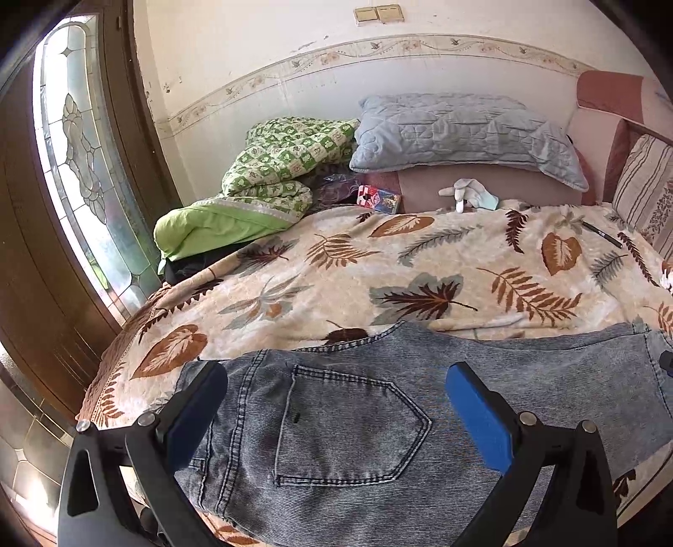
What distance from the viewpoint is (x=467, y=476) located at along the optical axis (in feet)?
0.48

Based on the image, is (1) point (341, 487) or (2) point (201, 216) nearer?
(1) point (341, 487)

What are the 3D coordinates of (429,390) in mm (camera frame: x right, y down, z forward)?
(90, 96, 221)

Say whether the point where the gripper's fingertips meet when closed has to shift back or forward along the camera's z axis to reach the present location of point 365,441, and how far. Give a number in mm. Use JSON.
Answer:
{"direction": "forward", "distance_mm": 60}

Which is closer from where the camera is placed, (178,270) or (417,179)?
(178,270)

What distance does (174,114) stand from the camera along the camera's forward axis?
83.3 centimetres

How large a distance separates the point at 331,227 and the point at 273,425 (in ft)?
1.66

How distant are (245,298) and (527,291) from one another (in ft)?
1.61

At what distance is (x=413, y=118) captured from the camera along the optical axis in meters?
0.50

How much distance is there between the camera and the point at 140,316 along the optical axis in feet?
1.54

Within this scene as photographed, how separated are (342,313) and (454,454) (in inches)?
9.81

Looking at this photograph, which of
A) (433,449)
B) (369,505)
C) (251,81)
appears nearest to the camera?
(369,505)

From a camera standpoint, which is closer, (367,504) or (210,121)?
(367,504)

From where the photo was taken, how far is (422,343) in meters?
0.27

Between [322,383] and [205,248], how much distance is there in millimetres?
505

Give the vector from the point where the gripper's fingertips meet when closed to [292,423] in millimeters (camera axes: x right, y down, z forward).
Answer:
(-36, 80, 67)

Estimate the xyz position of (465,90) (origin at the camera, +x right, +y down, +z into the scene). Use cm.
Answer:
(47.6, -72.8, 64.0)

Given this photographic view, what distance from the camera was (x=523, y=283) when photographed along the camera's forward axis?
0.34 metres

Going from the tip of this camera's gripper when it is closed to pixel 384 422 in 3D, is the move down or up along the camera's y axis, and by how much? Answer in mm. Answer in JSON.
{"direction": "down", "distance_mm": 84}

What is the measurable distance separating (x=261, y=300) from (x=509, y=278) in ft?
1.41

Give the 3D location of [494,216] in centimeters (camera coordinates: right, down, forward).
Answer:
(39.1, -17.9, 53.1)

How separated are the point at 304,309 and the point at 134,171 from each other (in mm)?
1012

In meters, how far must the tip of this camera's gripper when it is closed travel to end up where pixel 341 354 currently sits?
0.17

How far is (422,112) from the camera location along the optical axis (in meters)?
0.50

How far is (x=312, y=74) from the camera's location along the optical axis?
711 mm

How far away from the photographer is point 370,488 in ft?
0.52

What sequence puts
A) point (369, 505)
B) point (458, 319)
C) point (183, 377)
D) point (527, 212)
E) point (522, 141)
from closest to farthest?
1. point (369, 505)
2. point (183, 377)
3. point (458, 319)
4. point (522, 141)
5. point (527, 212)
